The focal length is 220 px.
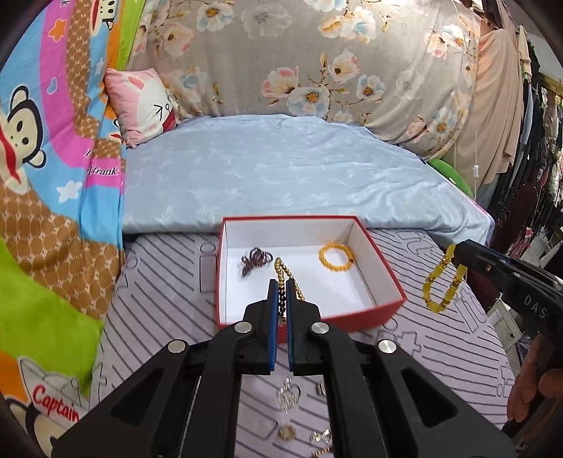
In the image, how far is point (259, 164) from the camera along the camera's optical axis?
22.14 inches

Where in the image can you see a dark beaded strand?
(255, 261)

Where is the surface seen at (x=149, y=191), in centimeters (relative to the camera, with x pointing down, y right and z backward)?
(-8.3, -29.1, -40.9)

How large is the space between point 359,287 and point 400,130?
1103 millimetres

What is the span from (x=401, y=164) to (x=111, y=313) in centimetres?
104.3

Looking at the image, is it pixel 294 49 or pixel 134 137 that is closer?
pixel 134 137

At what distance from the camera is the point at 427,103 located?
33.25 inches

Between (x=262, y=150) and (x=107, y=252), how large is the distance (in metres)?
0.534

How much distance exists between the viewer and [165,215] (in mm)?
355

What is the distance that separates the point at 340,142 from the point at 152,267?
844mm

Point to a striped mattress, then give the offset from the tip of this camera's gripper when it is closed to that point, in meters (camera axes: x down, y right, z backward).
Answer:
(165,292), offset (0.059, -0.169, -0.143)

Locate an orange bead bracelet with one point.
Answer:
(335, 255)

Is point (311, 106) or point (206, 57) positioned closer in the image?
point (206, 57)

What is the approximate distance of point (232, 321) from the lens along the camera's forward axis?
10.16 inches

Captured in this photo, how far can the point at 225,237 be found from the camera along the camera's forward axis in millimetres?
333

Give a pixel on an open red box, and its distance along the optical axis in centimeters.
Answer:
[384,278], 28.3 centimeters

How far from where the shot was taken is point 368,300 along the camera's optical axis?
0.302m

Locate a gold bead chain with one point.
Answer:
[282, 270]

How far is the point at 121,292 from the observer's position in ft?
0.836

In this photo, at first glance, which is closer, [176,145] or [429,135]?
[176,145]

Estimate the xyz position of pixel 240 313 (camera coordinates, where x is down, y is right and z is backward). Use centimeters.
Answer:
(11.2, -5.4, -26.9)

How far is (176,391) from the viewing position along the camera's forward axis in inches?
1.60
